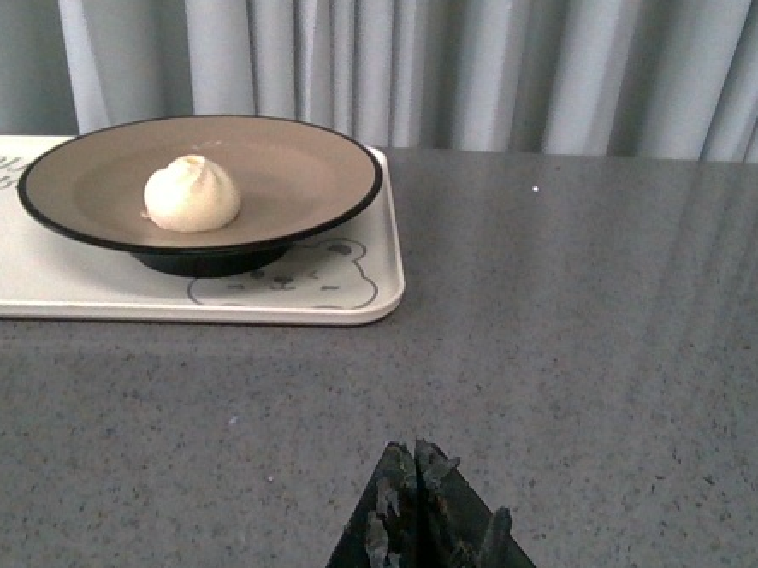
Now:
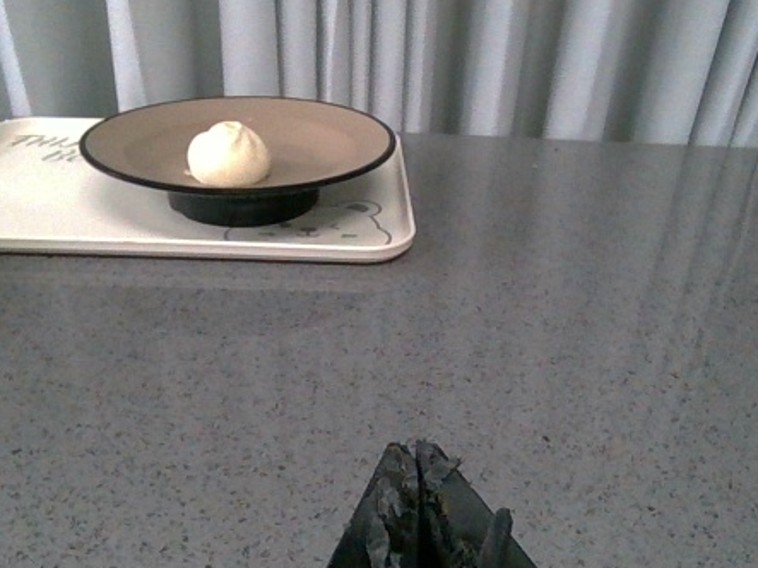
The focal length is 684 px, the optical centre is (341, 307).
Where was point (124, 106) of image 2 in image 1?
[82, 120]
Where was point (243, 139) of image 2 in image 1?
[207, 178]
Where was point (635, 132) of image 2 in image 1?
[644, 144]
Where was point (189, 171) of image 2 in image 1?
[146, 213]
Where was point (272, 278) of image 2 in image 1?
[240, 347]
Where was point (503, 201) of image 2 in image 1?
[502, 235]
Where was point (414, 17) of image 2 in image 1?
[402, 23]
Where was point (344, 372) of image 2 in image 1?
[321, 485]
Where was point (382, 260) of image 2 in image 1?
[366, 322]
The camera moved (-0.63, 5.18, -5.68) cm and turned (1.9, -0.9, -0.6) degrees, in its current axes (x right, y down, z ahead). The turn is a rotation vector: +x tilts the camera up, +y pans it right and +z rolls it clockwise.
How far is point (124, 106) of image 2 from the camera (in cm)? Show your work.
Match in image 1: (82, 120)
Lens distortion: small
Without the rotation = (82, 120) rotated by (-1.9, 0.9, 0.6) degrees = (98, 143)
Shift in y = 143 − 106 = 37 px
Pixels from centre = 143 − 307 = -164 px
Depth = (focal length × move down − pixels from centre × move ahead) ÷ shift = (684 × 5.18 − (-164) × (-5.68)) ÷ 37 = (3543.12 − 931.52) ÷ 37 = 2611.6 ÷ 37 = 70.6 cm
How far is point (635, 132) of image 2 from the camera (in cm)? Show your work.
Match in image 1: (644, 144)
Lens distortion: small
Without the rotation = (644, 144) rotated by (-1.9, 0.9, 0.6) degrees = (656, 170)
Shift in y = 170 − 132 = 38 px
Pixels from centre = 170 − 307 = -137 px
Depth = (focal length × move down − pixels from centre × move ahead) ÷ shift = (684 × 5.18 − (-137) × (-5.68)) ÷ 38 = (3543.12 − 778.16) ÷ 38 = 2764.96 ÷ 38 = 72.8 cm
